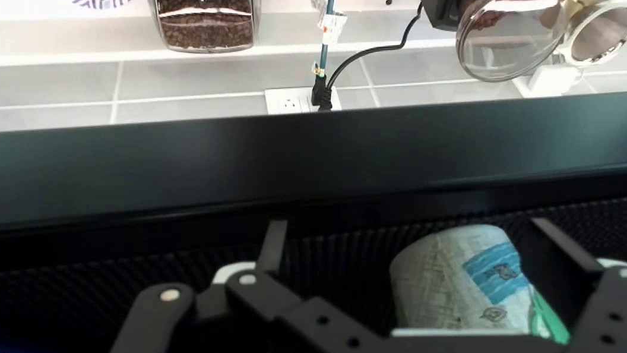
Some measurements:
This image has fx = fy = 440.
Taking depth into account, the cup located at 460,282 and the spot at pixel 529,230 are 3.7 cm apart.
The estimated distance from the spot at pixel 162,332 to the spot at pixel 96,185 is 8.3 cm.
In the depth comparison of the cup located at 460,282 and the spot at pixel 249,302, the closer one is the spot at pixel 249,302.
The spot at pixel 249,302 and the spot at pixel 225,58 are 67.3 cm apart.
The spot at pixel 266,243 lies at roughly 13.8 cm from the camera.
